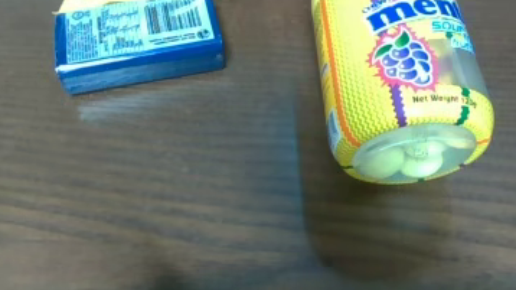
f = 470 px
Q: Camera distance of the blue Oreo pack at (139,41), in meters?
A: 0.214 m
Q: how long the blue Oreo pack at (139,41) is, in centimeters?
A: 7.6 cm
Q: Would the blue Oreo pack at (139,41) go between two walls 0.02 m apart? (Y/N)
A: N
